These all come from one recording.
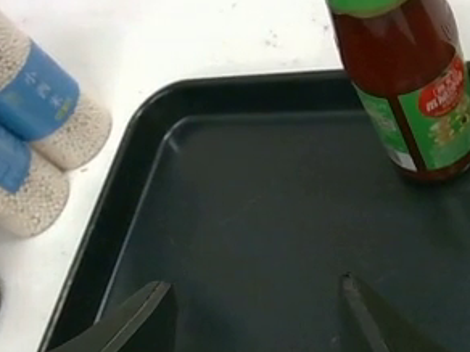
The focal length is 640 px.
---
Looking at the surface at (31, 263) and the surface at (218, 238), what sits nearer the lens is the surface at (218, 238).
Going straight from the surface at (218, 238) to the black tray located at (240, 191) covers three centimetres.
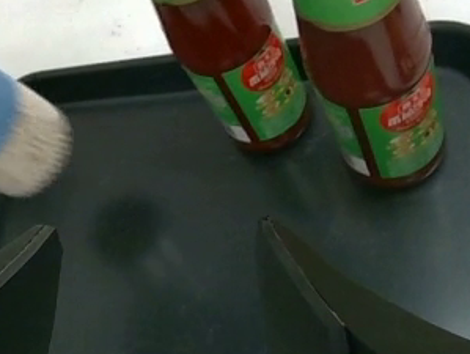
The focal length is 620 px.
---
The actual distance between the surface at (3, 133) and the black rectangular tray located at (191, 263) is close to thirteen centimetres.
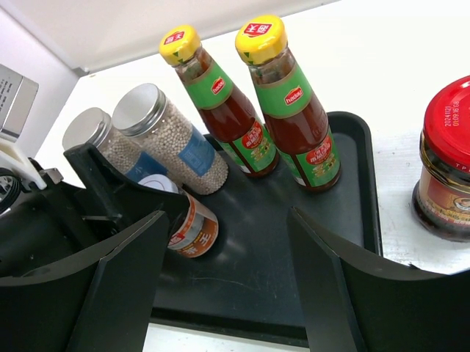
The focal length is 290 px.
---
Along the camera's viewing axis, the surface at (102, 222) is nineteen centimetres out.
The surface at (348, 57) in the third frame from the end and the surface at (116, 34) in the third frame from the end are thirty-two centimetres apart.
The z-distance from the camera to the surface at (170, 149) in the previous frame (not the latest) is thirty-nine centimetres.
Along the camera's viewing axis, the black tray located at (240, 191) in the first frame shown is forty centimetres out.
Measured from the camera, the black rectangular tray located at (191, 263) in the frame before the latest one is thirty-five centimetres away.
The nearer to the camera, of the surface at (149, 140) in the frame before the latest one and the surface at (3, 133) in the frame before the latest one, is the surface at (3, 133) in the frame before the latest one.
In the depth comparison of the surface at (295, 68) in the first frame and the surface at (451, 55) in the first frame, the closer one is the surface at (451, 55) in the first frame.
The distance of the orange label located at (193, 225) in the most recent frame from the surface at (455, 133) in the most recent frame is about twenty-three centimetres.
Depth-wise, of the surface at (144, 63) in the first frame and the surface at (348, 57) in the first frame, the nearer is the surface at (348, 57) in the first frame.
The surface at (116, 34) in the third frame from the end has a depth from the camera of fifty-five centimetres.
